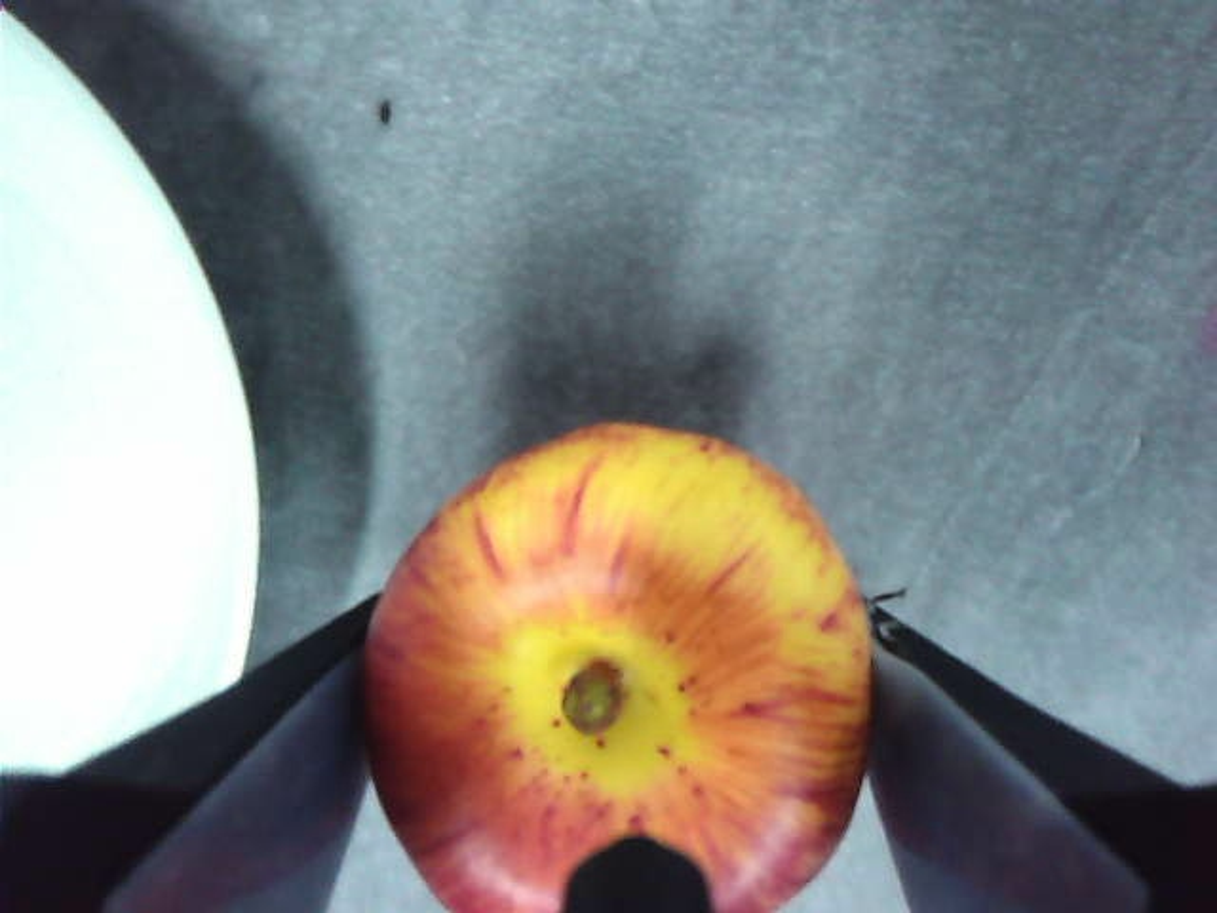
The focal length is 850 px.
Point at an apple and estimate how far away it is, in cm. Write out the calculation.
Location: (618, 647)
Edges: (364, 668), (869, 668)
Apparent size = 869 - 364 = 505 px
True size ~ 6.4 cm
Depth = focal length * true size / apparent size = 850 * 6.4 / 505 = 10.8 cm
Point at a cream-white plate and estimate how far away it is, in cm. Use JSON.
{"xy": [128, 484], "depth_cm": 16.0}
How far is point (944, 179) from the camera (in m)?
0.158
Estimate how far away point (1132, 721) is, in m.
0.167
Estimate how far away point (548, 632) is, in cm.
10.0
